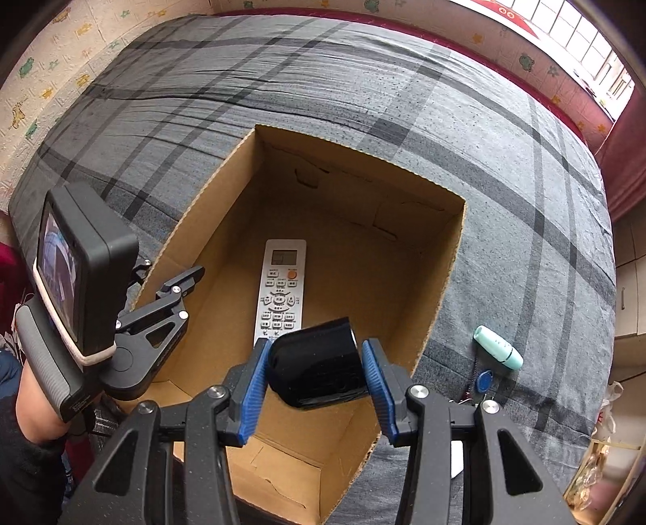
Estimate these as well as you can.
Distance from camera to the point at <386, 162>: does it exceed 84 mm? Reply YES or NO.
YES
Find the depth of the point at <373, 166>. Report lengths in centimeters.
about 19.8 cm
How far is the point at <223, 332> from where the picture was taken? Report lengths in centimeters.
about 26.4 cm
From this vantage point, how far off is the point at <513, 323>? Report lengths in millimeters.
about 257 mm
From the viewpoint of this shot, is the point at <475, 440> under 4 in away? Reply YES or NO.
YES
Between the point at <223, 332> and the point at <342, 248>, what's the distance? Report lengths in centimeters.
about 16.9 cm
